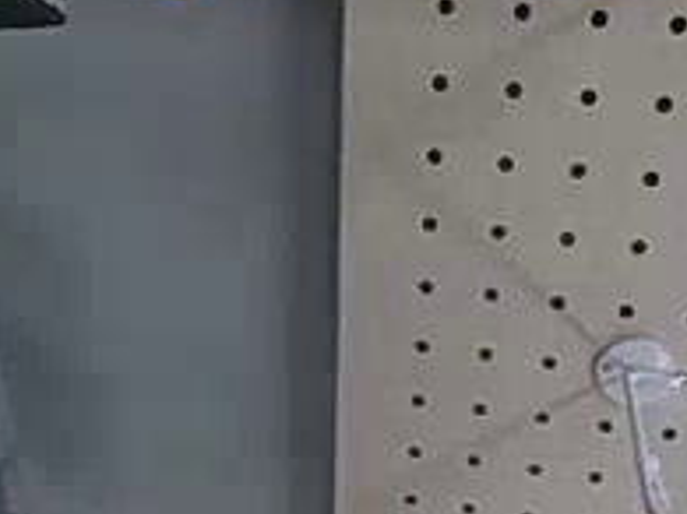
If I'm looking through this camera, how far away is the point at [1, 494]? Report lengths in millimeters. No need to be exact.
Looks like 309 millimetres.
The point at [1, 494] to the point at [322, 181], how far? Report lengths in millimeters. No need to be exact.
About 185 millimetres.
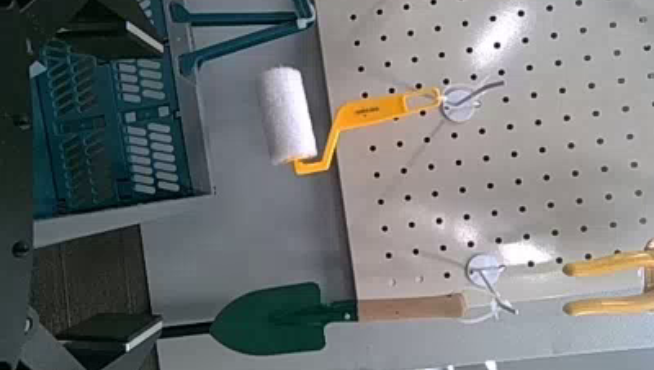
If I'm looking through this camera, how far away is the point at [484, 248]? Report lengths in millimeters. No need to be exact.
Looks like 366 millimetres.
The point at [484, 248] to the point at [574, 36], how far? Report lengths in millimeters. No need to be exact.
About 237 millimetres.
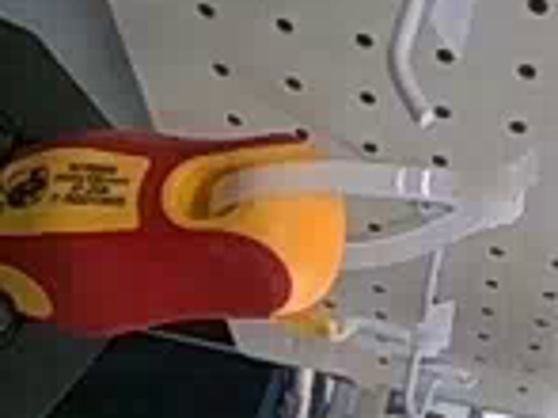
If I'm looking through this camera, how far away is the point at [442, 138]? Report lengths in millimeters. No need to be exact.
Looks like 317 millimetres.
The point at [339, 17] to the point at [81, 24], how far? Report lengths in millimeters. No need to be exact.
About 145 millimetres.
